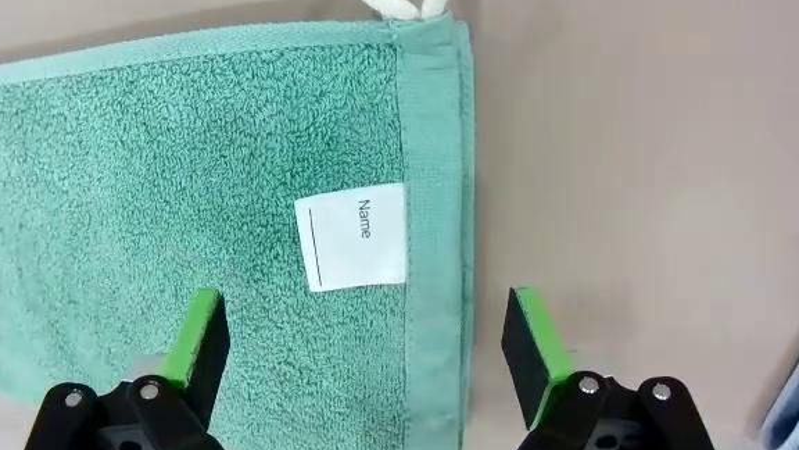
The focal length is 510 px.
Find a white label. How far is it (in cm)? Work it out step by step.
Position in the image: (351, 236)
Edges: (300, 243), (407, 233)
Size in pixels = sqrt((407 - 300)**2 + (243 - 233)**2) = 107 px
Real size ~ 3.2 cm
Depth = focal length * real size / size in pixels = 510 * 3.2 / 107 = 15.3 cm
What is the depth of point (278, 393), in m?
0.173
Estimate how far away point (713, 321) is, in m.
0.157
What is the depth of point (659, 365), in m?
0.166
